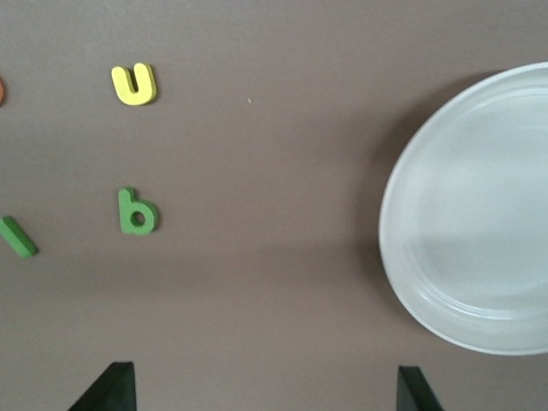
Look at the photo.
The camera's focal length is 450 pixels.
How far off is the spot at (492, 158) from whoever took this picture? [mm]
282
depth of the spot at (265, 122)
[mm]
293
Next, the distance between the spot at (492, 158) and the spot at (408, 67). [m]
0.080
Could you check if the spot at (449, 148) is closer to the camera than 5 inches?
no
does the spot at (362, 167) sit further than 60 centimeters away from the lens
no
